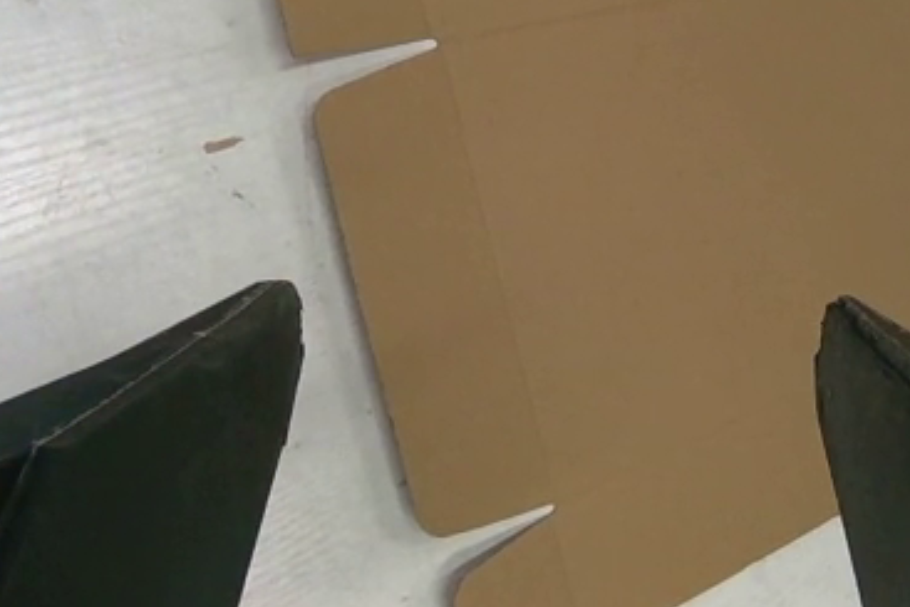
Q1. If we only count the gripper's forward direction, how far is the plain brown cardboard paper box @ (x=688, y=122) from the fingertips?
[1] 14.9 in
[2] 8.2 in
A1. [2]

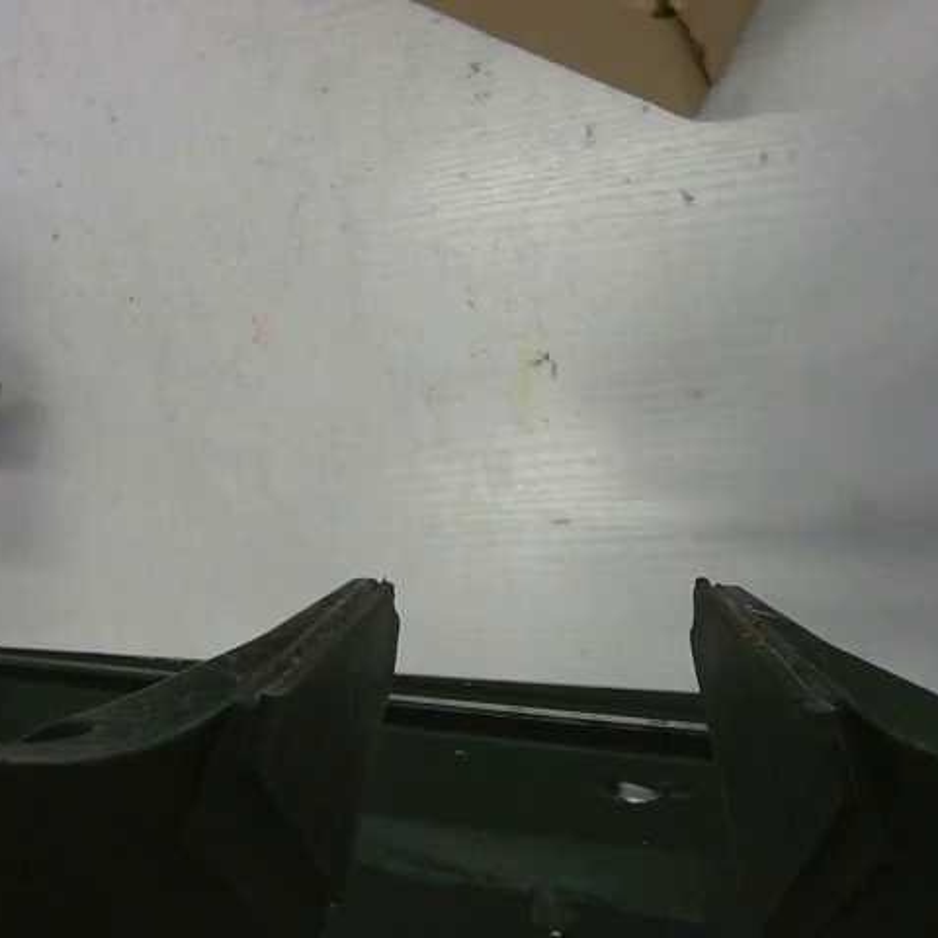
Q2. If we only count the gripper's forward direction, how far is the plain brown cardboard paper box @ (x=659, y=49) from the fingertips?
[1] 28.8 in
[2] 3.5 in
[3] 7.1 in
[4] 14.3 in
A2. [2]

